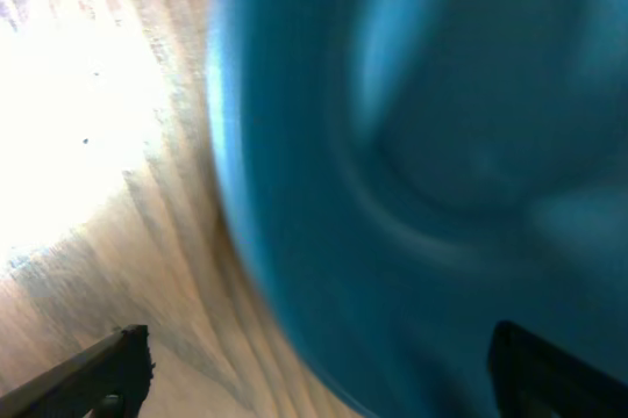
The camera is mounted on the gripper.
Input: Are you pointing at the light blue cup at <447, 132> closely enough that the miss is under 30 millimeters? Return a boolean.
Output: false
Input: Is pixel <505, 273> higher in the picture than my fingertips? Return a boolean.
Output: true
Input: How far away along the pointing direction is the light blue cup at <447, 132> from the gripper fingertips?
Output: about 1.8 inches
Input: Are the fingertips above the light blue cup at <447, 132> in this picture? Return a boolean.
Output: false
